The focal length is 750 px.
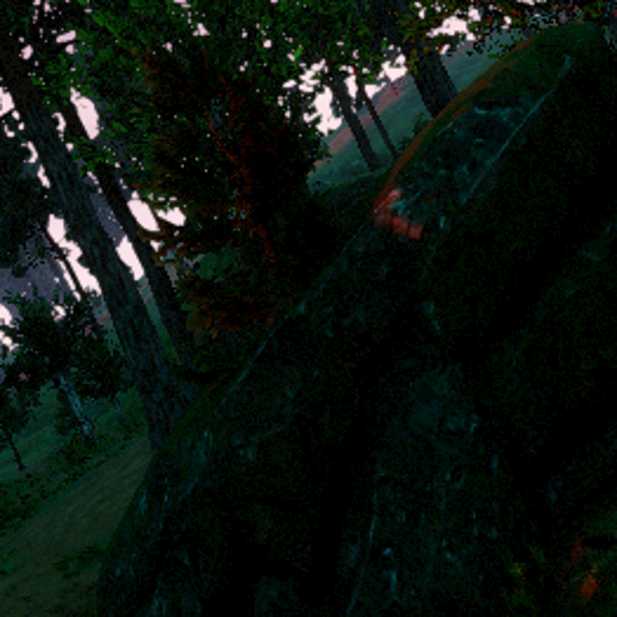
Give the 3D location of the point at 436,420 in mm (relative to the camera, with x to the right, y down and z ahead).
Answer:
(1180, 974, 6969)

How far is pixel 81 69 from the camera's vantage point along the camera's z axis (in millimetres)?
26142

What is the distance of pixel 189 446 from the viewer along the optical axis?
8.60 m

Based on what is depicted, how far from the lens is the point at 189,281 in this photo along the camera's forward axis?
32.8 ft

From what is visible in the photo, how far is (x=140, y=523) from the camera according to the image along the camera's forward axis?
30.5ft

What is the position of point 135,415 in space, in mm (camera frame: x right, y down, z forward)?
(-9847, 5829, 44665)

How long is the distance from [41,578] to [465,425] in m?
9.94

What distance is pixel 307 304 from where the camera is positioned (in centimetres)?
733

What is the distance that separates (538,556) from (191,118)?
6373mm

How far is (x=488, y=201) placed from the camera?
23.2 ft

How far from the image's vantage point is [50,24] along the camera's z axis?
36197mm

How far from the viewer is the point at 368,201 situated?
28.3 feet

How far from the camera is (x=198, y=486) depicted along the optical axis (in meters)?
8.06

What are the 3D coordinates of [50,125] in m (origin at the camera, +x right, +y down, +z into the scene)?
(-7.71, -5.59, 22.48)
